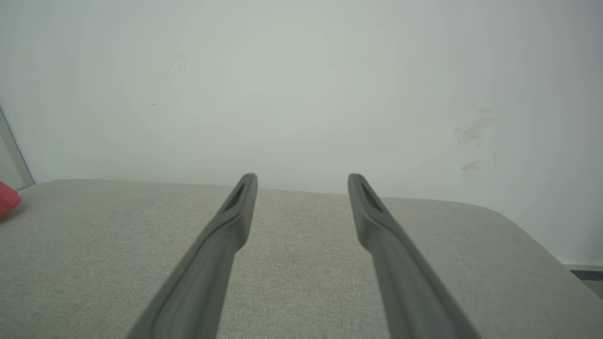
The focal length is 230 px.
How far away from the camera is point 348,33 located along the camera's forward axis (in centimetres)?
51.3

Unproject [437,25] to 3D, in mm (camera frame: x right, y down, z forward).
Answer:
(293, -304, 483)

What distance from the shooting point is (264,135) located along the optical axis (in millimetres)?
626

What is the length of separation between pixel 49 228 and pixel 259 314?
39.8 cm

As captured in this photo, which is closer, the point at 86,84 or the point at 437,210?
the point at 437,210

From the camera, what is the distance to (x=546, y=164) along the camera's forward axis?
0.555 m

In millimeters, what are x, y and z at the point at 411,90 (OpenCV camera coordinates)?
(259, -181, 537)

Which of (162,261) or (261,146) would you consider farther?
(261,146)

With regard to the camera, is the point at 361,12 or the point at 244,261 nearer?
the point at 244,261

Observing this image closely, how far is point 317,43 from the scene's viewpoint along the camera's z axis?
0.528 m

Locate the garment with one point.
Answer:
[7, 199]

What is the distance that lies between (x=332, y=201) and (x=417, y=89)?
1.098 ft

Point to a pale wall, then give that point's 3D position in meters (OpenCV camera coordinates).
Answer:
(301, 84), at (0.002, -0.203, 0.565)

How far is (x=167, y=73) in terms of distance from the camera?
59.8 centimetres

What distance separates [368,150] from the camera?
60.5cm

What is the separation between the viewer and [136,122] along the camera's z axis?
66.4 centimetres

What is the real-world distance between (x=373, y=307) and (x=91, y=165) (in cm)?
94.1

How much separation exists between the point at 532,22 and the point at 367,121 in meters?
0.390

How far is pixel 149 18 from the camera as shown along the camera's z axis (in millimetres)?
553
